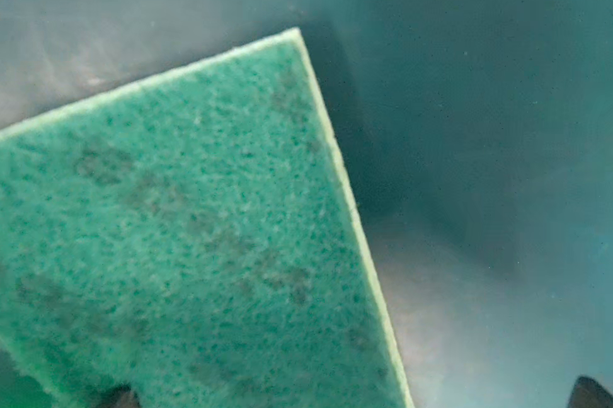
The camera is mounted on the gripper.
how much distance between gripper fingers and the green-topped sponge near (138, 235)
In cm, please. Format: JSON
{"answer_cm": 5.7}
